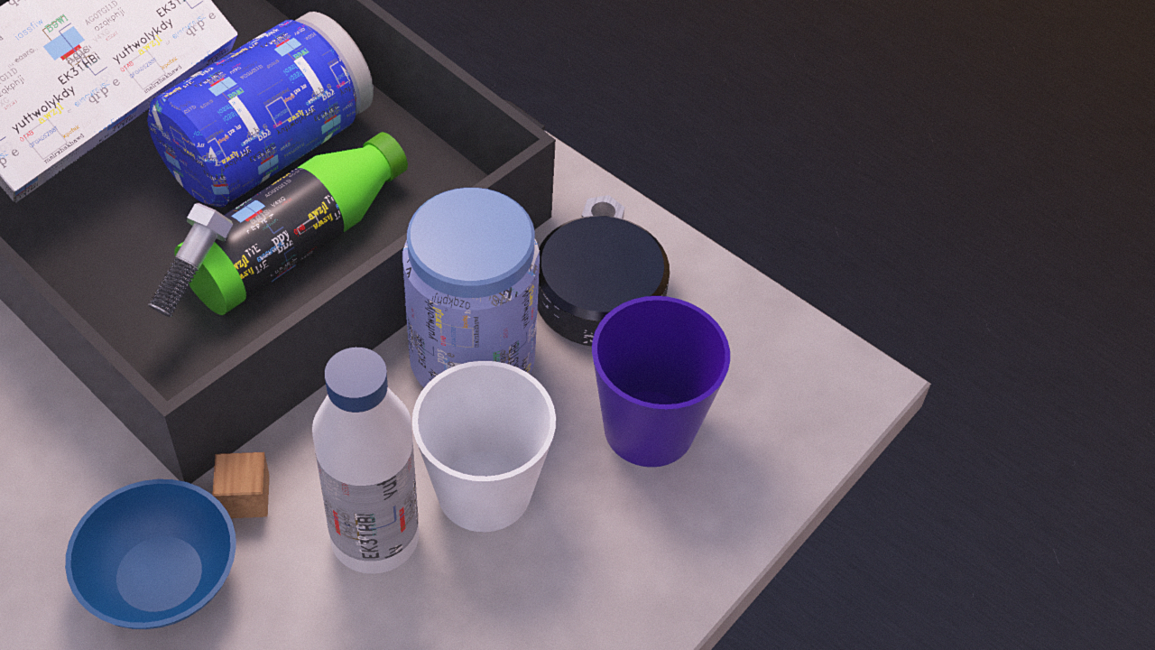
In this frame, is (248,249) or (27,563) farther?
(248,249)

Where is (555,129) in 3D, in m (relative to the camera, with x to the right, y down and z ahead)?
(-0.034, -0.300, 2.381)

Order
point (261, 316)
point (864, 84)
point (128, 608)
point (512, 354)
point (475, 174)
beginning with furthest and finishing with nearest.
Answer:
point (864, 84), point (475, 174), point (261, 316), point (512, 354), point (128, 608)

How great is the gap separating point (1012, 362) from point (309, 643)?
1519mm

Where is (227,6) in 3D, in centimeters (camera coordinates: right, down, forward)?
(-25.6, -23.3, 113.6)

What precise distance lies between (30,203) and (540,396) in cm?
39.1

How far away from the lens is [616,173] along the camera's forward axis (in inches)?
91.85

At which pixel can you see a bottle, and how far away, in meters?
[294, 220], 0.960 meters

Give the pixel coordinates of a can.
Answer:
[596, 273]

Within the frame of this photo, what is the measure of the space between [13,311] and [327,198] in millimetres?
206

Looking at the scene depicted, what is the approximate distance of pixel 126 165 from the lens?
103.9 centimetres

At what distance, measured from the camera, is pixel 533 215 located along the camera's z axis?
1013mm

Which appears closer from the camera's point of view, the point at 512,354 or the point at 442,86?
the point at 512,354

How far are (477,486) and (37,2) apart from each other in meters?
0.421

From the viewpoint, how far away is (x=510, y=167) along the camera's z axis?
95.8 centimetres

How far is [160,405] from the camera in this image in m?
0.842

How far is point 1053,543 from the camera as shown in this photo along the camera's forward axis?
198.8 centimetres

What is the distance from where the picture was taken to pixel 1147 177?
2381mm

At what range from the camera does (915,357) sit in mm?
2154
